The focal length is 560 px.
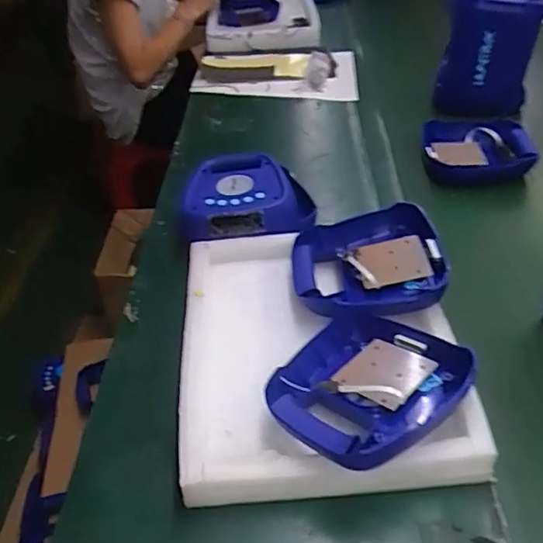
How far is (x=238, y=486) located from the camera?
0.493 meters

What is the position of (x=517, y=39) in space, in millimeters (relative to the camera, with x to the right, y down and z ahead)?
(448, -422, 1022)

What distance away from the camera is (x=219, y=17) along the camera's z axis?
149.1cm

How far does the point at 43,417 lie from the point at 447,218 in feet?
3.653

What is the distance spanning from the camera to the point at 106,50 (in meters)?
1.448

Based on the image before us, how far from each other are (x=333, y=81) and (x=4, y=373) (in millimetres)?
1285

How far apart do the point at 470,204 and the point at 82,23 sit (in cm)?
105.8

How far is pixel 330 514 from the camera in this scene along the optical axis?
50.9 centimetres

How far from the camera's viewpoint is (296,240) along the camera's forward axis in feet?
2.393

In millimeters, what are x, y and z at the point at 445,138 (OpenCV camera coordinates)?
(307, -235, 990)

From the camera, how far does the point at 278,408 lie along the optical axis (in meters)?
0.511

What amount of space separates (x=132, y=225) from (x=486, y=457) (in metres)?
1.308

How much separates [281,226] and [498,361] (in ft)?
1.207

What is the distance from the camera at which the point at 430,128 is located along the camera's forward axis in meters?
0.991

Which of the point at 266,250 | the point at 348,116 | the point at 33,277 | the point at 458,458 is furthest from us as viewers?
the point at 33,277

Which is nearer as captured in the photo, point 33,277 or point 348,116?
point 348,116

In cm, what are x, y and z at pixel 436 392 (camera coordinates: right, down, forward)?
(16.1, 11.8, 54.7)

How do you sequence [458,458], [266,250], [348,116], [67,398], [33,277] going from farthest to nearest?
[33,277] > [67,398] > [348,116] > [266,250] > [458,458]

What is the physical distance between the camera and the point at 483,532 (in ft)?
1.593

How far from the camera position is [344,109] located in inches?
42.87

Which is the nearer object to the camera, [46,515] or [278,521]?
[278,521]

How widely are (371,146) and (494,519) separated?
2.225ft

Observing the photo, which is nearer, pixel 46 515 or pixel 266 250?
pixel 266 250
